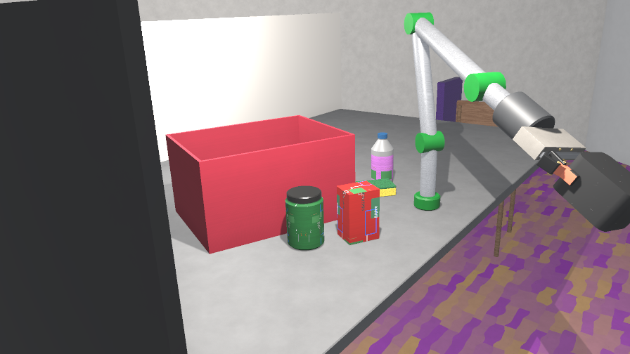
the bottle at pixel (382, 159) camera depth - 1.48 m.
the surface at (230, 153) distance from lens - 1.39 m.
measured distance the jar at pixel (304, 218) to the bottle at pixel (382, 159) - 0.47 m.
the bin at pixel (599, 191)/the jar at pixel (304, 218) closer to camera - The bin.
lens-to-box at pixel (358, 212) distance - 1.12 m.
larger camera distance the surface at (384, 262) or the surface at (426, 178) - The surface at (426, 178).
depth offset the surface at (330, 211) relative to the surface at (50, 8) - 0.78 m.
